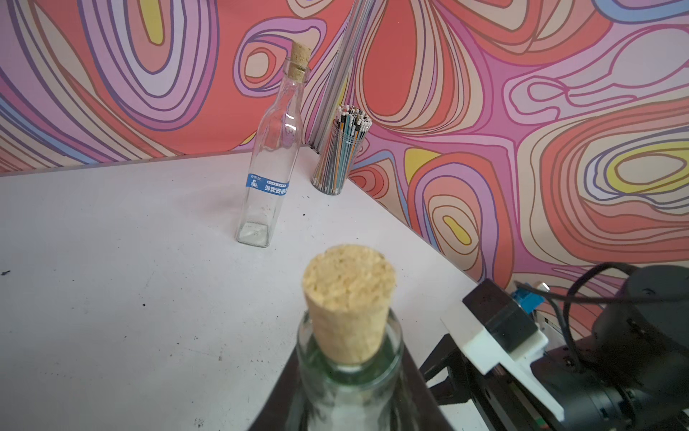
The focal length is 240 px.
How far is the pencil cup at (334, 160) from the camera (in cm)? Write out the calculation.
True size ≈ 14.6 cm
Edge pixels: (322, 192), (346, 132)
Apparent size = sqrt((346 - 322)^2 + (192 - 132)^2) = 65 px
Depth = focal length * true size / apparent size = 240 * 14.6 / 65 = 53.9 cm
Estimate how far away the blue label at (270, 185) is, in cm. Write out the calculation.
True size ≈ 5.2 cm
Edge pixels: (247, 180), (286, 189)
Apparent size = sqrt((286 - 247)^2 + (189 - 180)^2) = 40 px
Depth = focal length * true size / apparent size = 240 * 5.2 / 40 = 31.2 cm
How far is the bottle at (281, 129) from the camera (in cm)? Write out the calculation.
True size ≈ 27.5 cm
Edge pixels: (244, 243), (309, 48)
Apparent size = sqrt((309 - 244)^2 + (243 - 48)^2) = 206 px
Depth = focal length * true size / apparent size = 240 * 27.5 / 206 = 32.0 cm
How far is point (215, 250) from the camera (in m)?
0.356
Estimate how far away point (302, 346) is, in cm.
6.6
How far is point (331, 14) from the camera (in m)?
0.612
